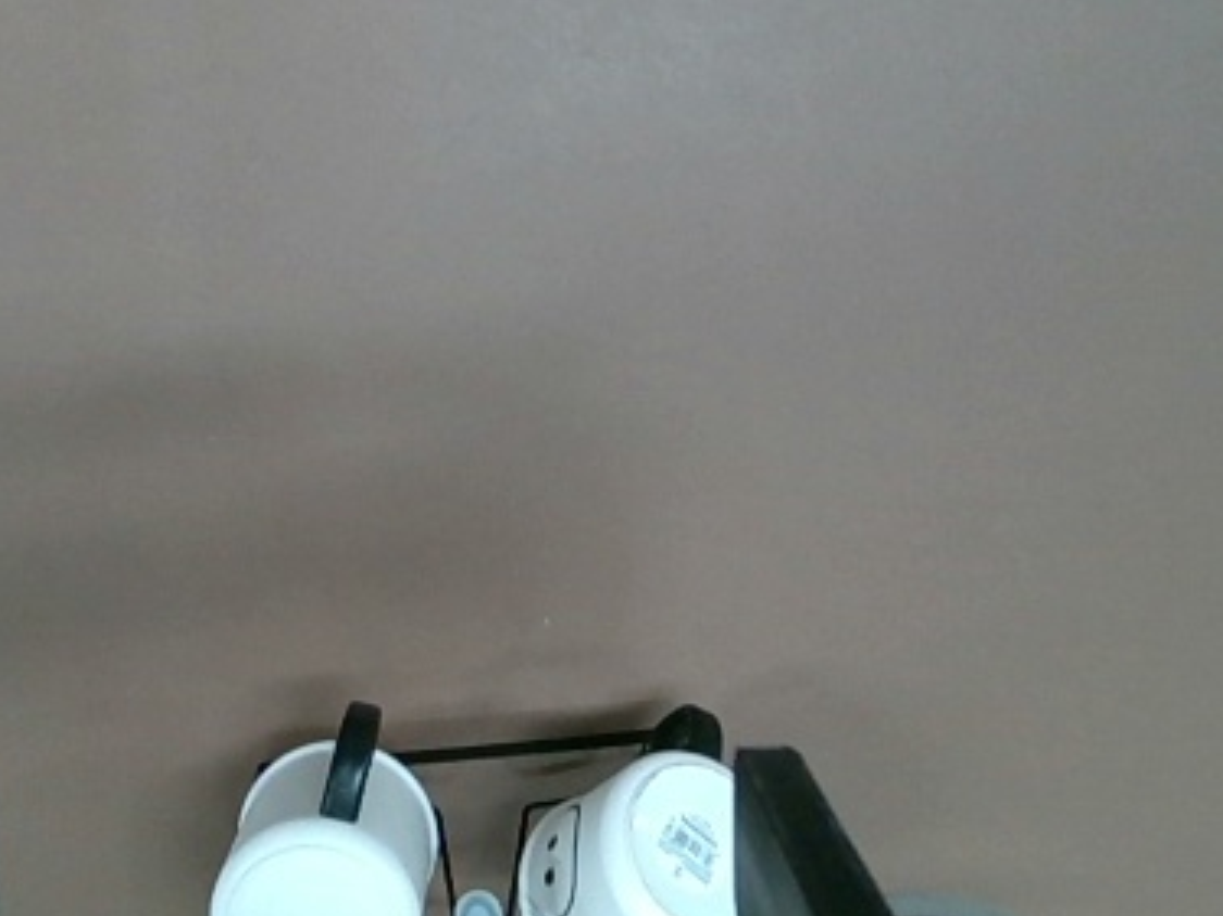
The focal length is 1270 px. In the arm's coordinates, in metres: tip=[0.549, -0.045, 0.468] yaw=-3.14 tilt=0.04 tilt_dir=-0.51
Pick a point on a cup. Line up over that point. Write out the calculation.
Cup: at (327, 871)
Where the gripper would land: (447, 342)
Gap right in the picture ≈ -0.047 m
Gap up in the picture ≈ -0.200 m
Picture right, in the arm's axes = (cos(yaw), sin(yaw)) = (cos(-3.14), sin(-3.14)) = (-1.000, -0.002)
Picture up, in the arm's axes = (-sin(yaw), cos(yaw)) = (0.002, -1.000)
Move = gap right × picture right + gap up × picture up = -0.047 × (-1.000, -0.002) + (-0.200) × (0.002, -1.000) = (0.047, 0.200) m
Goal = tip + move = (0.549, -0.045) + (0.047, 0.200) = (0.596, 0.155) m
Distance to move = √(0.047² + 0.200²) = 0.205 m
Already lined up (within 0.02 m)? 0.205 ≥ 0.02, so no
